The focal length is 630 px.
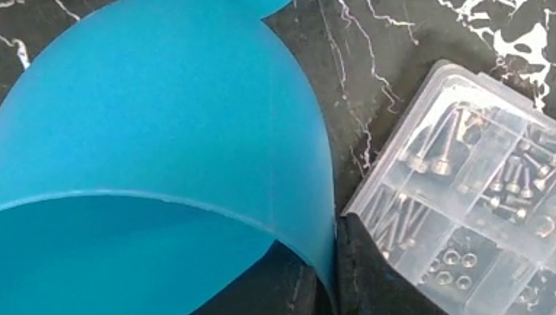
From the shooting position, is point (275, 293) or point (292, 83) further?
point (292, 83)

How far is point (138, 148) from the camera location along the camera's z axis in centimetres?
10.1

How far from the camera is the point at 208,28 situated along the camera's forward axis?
13.0 cm

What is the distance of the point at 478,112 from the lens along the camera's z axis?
0.956ft

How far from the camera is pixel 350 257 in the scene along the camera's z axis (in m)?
0.108

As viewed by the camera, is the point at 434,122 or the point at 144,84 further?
the point at 434,122

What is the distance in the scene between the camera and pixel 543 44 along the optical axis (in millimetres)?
316

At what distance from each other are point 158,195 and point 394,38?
25.1 centimetres

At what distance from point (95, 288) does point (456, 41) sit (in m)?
0.236

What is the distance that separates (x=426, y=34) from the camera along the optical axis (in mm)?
321

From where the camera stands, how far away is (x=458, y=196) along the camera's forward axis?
0.310 m

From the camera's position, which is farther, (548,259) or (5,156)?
(548,259)

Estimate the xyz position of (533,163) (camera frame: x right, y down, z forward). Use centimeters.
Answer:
(12.7, 0.3, 30.0)

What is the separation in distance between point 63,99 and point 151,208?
0.164ft

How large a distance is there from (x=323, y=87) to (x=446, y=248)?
107mm

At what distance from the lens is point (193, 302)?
6.15 inches

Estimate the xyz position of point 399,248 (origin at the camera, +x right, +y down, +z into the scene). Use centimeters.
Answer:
(6.4, 4.8, 32.4)

